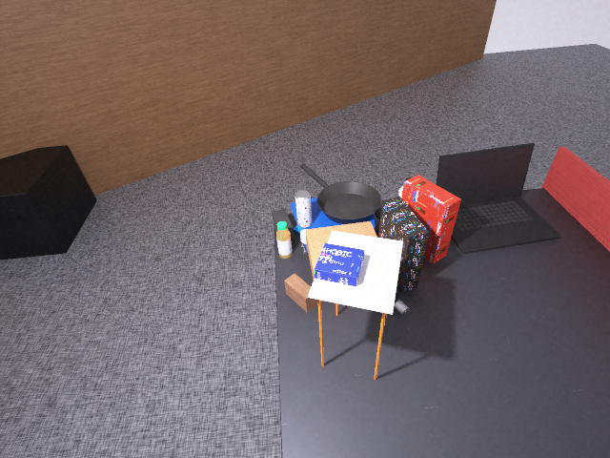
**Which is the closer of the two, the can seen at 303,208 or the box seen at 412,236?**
The box is the nearer one.

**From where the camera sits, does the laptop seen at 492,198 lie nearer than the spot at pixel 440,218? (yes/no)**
no

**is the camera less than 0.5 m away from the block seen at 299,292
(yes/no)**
no

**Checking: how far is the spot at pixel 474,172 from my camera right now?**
Its depth is about 1.28 m.

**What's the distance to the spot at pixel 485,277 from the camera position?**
It's about 1.10 m away.

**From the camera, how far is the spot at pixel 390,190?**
Somewhere near 2.88 m.

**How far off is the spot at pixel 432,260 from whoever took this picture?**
Approximately 1.15 m.

